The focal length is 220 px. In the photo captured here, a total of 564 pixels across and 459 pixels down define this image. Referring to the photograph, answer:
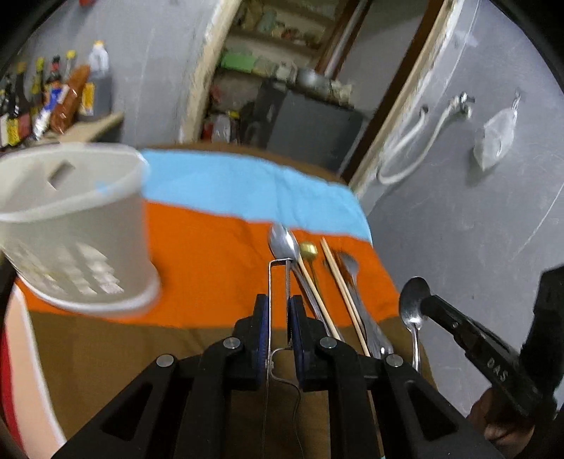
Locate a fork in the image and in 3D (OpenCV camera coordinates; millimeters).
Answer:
[353,272], at (101, 36, 283)

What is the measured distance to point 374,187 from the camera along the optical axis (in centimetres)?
87.3

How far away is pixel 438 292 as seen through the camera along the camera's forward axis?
599 millimetres

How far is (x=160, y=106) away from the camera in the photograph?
48.0cm

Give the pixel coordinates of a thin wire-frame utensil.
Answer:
[279, 282]

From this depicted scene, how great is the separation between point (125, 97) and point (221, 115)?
3.794 feet

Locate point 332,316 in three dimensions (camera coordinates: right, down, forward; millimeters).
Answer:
(61, 80, 234)

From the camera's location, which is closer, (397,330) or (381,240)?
(397,330)

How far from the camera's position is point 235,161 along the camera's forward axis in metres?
0.36

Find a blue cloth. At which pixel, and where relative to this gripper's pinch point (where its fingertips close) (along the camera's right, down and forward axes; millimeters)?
(247,187), offset (-49, -125, 197)

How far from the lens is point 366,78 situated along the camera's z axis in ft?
3.21

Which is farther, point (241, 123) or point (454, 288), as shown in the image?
point (241, 123)

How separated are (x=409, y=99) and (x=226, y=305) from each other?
3.001 feet

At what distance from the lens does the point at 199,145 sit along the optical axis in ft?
1.23

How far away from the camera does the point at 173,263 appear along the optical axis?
8.18 inches

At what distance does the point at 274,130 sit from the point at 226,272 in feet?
3.11

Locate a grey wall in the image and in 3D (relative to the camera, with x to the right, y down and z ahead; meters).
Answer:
(458, 212), at (0.608, -0.113, 0.540)

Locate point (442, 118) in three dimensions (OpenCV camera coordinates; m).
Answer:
(0.553, -0.431, 0.478)

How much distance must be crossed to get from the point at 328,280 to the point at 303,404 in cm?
16.0

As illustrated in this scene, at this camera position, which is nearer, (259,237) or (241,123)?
(259,237)

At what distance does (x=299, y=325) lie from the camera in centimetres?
9.1
